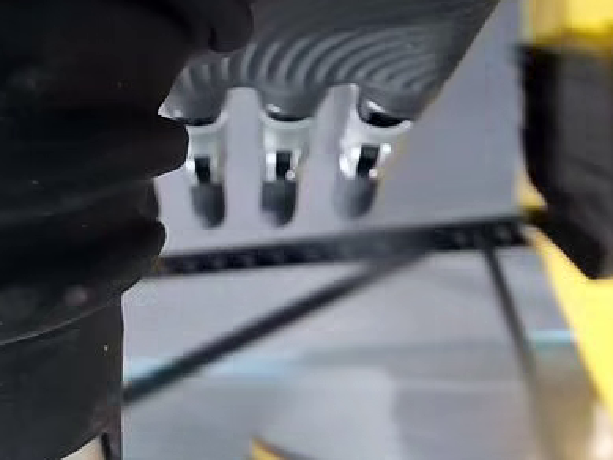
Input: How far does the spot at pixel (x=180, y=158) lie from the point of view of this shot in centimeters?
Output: 7.4
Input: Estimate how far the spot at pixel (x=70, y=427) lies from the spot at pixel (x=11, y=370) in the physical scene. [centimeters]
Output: 1.7
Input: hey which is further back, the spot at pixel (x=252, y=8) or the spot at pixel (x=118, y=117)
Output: spot at pixel (x=252, y=8)
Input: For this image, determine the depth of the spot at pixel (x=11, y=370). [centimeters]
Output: 6.7
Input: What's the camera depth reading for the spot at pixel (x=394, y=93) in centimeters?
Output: 14.7
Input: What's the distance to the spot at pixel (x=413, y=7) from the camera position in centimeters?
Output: 10.5
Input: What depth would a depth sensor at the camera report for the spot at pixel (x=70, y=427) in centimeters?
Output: 7.7
